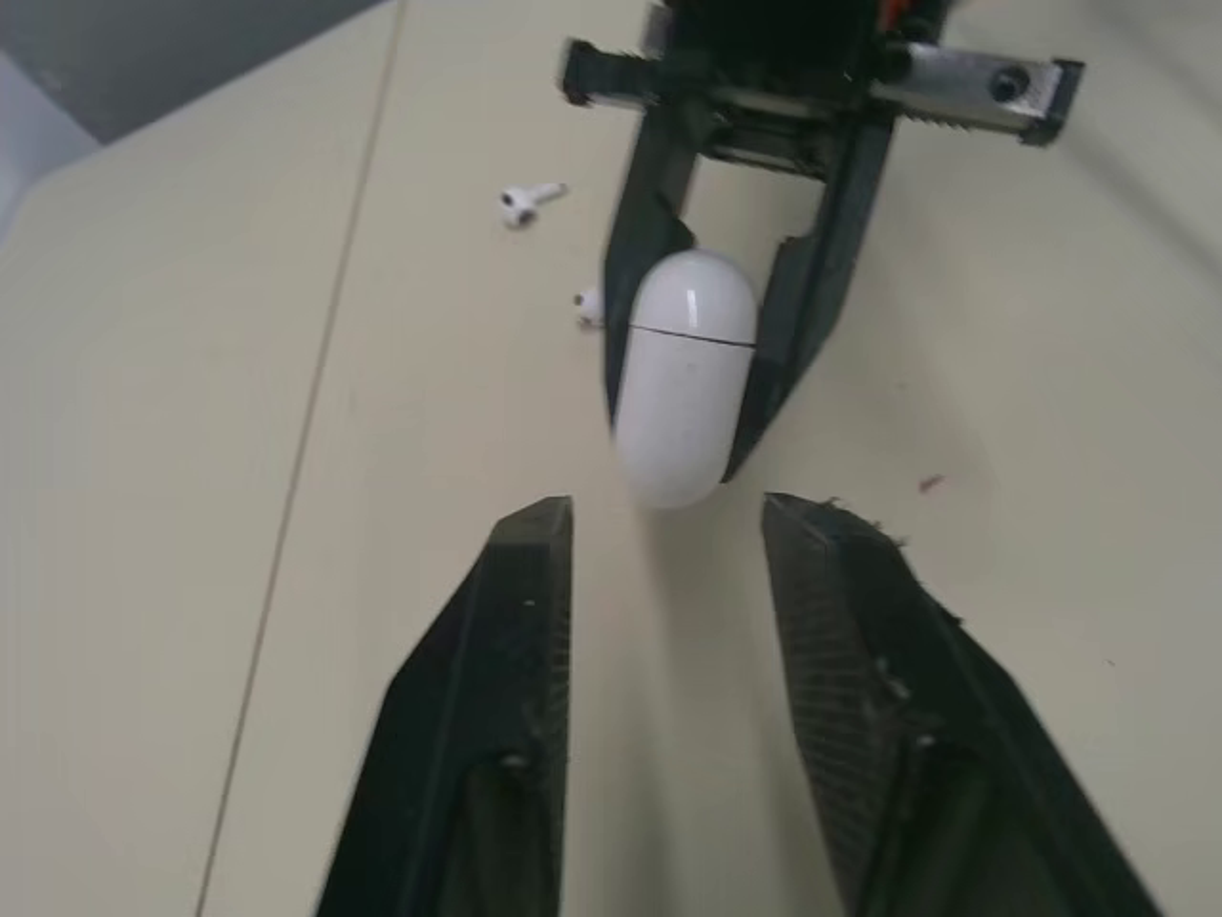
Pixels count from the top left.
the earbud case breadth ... 2 cm
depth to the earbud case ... 13 cm
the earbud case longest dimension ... 5 cm
